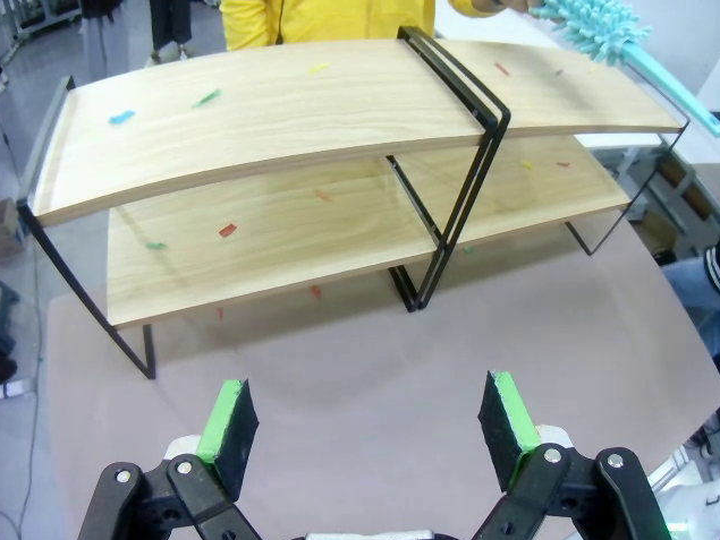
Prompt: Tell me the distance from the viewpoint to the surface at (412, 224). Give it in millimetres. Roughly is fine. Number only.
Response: 521

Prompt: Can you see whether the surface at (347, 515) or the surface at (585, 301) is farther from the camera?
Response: surface at (585, 301)

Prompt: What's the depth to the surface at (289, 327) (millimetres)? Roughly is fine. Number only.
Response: 595

